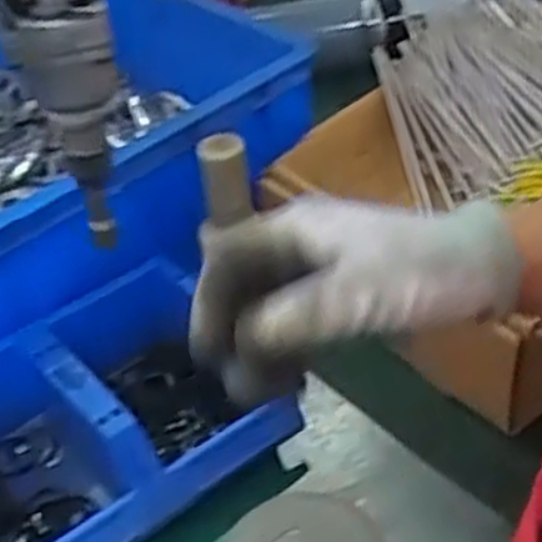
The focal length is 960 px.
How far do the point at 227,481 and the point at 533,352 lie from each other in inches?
7.93

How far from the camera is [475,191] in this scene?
29.54 inches

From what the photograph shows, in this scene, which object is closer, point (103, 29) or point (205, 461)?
point (103, 29)

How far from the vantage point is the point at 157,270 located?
2.174ft

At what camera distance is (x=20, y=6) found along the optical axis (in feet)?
1.25

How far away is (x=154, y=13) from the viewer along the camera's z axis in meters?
0.83

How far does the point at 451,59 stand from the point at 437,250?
421mm

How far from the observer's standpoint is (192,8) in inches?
33.71

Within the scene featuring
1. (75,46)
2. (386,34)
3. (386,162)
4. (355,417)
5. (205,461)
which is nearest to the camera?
(75,46)

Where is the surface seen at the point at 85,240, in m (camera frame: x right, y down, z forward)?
(-0.119, -0.020, 0.633)

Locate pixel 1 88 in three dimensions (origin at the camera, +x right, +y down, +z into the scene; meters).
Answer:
(-0.229, -0.157, 0.846)

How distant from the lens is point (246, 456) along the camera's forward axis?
1.930 feet

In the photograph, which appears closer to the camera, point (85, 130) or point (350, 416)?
point (85, 130)

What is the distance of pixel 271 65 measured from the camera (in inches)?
27.38

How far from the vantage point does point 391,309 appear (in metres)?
0.39

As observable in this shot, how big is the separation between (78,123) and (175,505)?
252 millimetres

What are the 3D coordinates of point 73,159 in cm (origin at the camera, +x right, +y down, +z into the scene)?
(-8.7, -4.9, 43.1)

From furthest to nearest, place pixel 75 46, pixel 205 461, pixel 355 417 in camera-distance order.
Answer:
pixel 355 417 > pixel 205 461 > pixel 75 46

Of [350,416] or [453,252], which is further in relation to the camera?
[350,416]

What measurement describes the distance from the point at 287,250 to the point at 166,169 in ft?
0.91

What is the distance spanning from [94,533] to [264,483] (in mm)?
107

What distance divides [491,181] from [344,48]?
257mm

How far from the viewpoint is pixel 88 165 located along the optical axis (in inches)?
16.95
